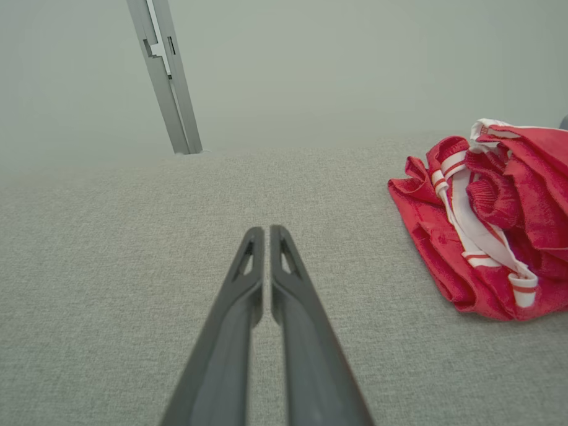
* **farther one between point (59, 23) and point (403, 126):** point (403, 126)
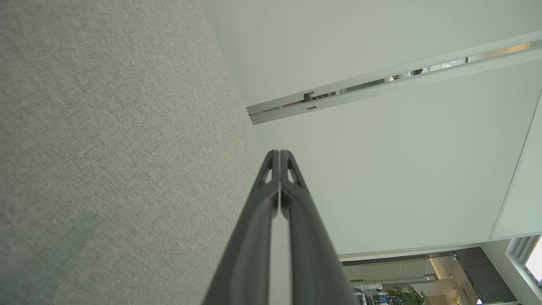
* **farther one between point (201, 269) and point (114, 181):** point (201, 269)
